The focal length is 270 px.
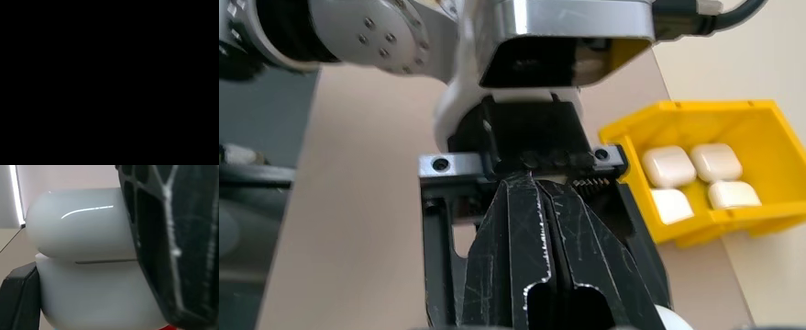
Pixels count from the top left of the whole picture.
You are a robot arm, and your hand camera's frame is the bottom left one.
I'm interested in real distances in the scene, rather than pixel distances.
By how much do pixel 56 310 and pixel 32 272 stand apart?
15 millimetres

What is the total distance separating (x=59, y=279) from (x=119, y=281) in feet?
0.063

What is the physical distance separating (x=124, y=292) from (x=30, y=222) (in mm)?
37

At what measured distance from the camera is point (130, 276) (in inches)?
3.31

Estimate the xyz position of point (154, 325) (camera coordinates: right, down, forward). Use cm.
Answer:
(1.5, 2.6, 9.0)

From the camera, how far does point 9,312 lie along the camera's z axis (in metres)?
0.064

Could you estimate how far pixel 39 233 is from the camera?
71mm

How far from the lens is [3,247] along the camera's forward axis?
0.593 metres

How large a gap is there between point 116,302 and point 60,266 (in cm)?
2.1

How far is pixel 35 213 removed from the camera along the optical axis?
7.3cm

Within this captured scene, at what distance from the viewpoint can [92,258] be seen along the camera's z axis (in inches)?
2.97

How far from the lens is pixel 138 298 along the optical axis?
8.6 cm

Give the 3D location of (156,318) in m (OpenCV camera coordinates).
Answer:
(0.015, 0.024, 0.088)

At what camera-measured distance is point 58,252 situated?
7.2 centimetres

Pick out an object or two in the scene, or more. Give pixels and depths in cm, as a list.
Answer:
- white case (90,272): 8.4 cm
